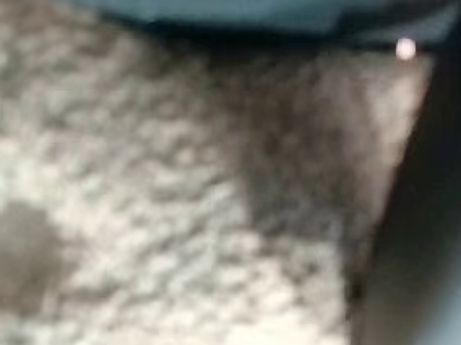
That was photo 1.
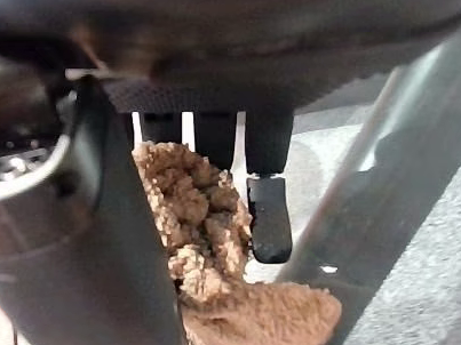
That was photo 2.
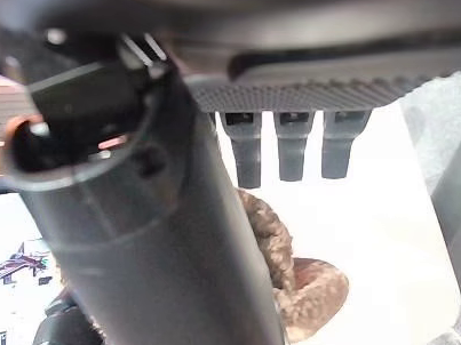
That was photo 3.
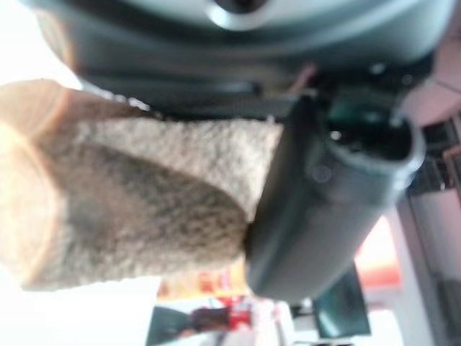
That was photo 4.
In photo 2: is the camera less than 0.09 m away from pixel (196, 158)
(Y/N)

N

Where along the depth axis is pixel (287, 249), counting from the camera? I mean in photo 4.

0.065 m

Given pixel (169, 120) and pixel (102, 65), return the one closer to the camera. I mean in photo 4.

Pixel (102, 65)

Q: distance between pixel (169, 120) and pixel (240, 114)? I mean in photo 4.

0.047 m

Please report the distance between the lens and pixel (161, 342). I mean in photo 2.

0.073 m

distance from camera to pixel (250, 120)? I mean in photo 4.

0.103 m

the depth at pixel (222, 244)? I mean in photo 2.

0.112 m

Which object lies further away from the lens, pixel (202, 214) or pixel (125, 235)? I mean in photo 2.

Pixel (202, 214)

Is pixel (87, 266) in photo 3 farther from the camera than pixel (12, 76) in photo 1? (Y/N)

N

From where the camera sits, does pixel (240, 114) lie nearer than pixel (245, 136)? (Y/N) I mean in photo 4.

Y

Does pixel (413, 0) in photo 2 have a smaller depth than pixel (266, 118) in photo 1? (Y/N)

Y

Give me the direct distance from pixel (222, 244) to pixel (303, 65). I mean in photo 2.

0.068 m

